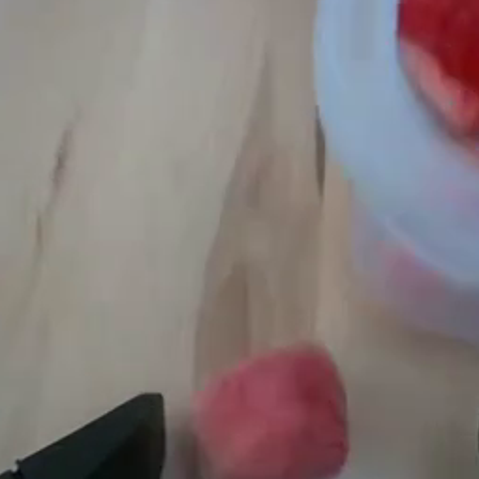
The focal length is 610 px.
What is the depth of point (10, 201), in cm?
12.6
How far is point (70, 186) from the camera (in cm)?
12.8
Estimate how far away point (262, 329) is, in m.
0.123
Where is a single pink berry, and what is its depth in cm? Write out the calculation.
Pixel: (269, 427)
Edge pixels: (198, 454), (345, 399)
Span in the image = sqrt((345 - 198)**2 + (454 - 399)**2) = 157 px
Physical span ~ 2.6 cm
Depth = focal length * physical span / span in the image = 610 * 2.6 / 157 = 10.1 cm
